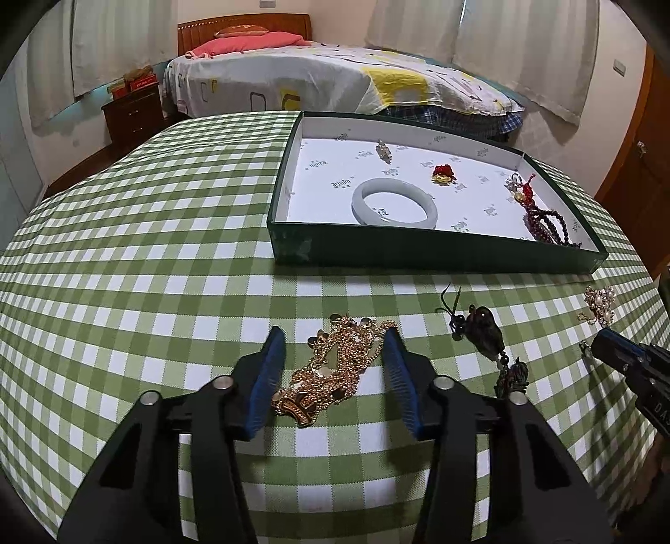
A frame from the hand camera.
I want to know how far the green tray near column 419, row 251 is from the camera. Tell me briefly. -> Roughly 0.147 m.
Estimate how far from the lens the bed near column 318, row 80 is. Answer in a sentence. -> That's 0.461 m.
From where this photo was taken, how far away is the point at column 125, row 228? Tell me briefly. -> Depth: 0.170 m.
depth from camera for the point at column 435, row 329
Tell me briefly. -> Roughly 0.137 m from the viewpoint.
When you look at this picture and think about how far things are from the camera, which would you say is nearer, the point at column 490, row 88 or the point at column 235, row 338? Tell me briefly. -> Closer: the point at column 235, row 338
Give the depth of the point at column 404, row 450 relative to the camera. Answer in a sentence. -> That's 0.094 m.
